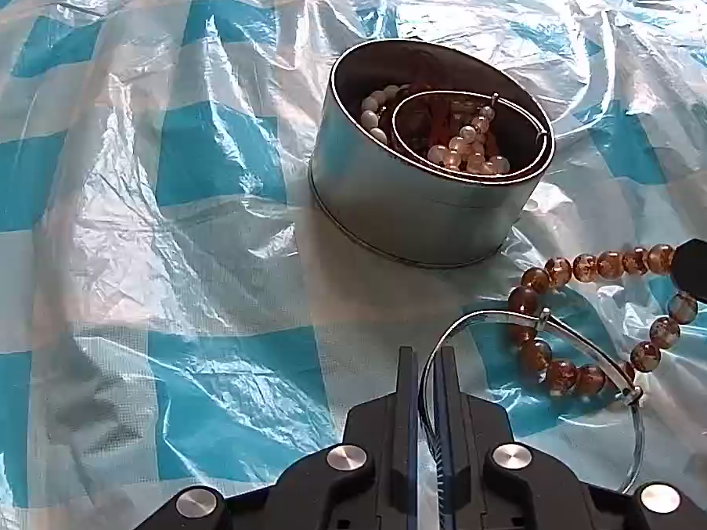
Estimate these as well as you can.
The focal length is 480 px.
Determine the physical width of the round metal tin at (434, 210).
Answer: 8.3 cm
Need depth of the blue-and-white checked plastic sheet at (30, 202) from the camera.
Answer: 15.5 cm
Distance, the round metal tin at (434, 210) to the blue-and-white checked plastic sheet at (30, 202)?
Answer: 16.9 cm
